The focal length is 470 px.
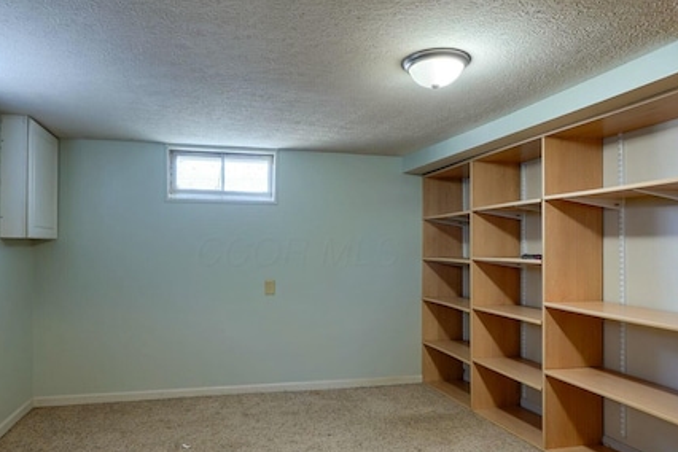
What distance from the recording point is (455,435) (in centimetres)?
329

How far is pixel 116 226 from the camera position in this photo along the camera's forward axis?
12.5 feet

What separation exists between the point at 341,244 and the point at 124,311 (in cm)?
199

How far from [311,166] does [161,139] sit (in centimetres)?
133

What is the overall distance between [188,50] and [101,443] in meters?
2.51

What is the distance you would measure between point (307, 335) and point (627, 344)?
7.93ft

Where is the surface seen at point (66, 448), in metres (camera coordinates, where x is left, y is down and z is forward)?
(1.74, 1.42, 2.82)

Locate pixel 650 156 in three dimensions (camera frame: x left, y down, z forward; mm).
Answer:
(-1759, -386, 2904)

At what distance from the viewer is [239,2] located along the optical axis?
1721 millimetres

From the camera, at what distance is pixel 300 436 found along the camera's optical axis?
3154 mm

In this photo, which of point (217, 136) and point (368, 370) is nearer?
point (217, 136)

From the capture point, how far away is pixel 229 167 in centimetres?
420

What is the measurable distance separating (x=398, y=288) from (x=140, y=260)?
7.75 feet

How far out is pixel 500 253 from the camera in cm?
395

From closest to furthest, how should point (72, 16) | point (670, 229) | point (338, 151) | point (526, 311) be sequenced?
point (72, 16) < point (670, 229) < point (526, 311) < point (338, 151)

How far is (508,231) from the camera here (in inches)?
157

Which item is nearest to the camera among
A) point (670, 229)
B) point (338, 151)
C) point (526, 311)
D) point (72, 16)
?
point (72, 16)

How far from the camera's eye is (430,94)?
109 inches

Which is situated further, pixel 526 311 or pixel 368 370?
pixel 368 370

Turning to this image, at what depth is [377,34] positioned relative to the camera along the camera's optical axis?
200 centimetres

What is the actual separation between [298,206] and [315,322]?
1077mm

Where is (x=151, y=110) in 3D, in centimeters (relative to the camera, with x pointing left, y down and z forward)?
(121, -74, 300)

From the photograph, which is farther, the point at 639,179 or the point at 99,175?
the point at 99,175
